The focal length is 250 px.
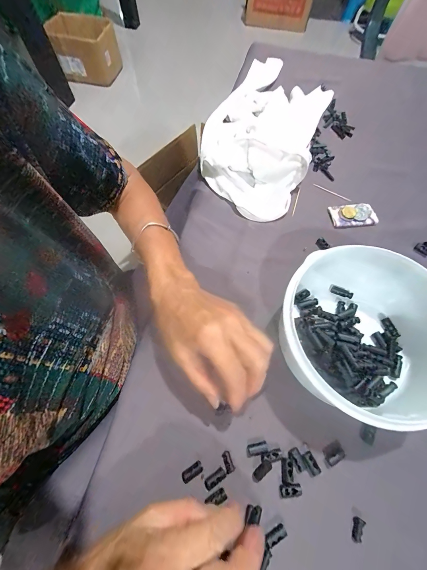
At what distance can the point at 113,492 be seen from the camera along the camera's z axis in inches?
8.83

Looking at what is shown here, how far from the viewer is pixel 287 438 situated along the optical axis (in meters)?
0.247

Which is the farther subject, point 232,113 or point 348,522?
point 232,113

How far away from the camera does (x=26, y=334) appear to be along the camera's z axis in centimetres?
21.4

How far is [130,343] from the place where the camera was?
375 millimetres

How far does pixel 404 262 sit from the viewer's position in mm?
248

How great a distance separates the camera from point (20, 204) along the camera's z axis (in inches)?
8.02

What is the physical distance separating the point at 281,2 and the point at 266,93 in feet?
5.720

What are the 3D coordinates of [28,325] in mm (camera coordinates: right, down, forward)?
(-160, 35, 214)

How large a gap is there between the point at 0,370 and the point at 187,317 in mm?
148

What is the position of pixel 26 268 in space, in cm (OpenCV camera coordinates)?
(-15.5, -1.4, 20.7)

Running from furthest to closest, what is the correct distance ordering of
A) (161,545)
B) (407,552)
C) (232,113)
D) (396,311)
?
(232,113)
(396,311)
(407,552)
(161,545)

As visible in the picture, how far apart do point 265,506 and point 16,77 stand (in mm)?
403

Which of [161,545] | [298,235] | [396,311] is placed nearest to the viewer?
[161,545]

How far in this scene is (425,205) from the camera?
0.368 meters

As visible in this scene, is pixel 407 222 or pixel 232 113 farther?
pixel 232 113

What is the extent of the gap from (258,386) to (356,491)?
14.4 cm

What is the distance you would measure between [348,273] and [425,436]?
17.7 cm

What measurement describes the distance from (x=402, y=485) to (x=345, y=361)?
11.9 centimetres

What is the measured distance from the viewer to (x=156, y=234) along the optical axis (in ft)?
0.934

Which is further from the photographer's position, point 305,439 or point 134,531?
point 305,439

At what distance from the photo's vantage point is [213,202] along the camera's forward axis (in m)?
0.374

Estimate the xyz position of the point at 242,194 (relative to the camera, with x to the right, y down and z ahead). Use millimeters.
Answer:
(43, -134, 368)
